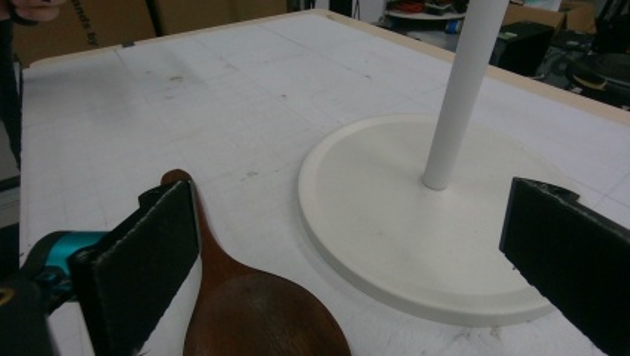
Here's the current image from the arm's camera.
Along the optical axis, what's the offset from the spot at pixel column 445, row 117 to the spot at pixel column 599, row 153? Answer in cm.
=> 7.7 cm
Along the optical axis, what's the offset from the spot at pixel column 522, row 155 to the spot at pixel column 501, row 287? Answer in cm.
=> -9.3 cm
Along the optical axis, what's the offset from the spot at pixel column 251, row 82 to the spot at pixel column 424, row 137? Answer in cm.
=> -12.5 cm
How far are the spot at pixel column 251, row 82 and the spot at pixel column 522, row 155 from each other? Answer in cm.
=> 31.1 cm
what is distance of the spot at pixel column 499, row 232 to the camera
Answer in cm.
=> 20.4 cm
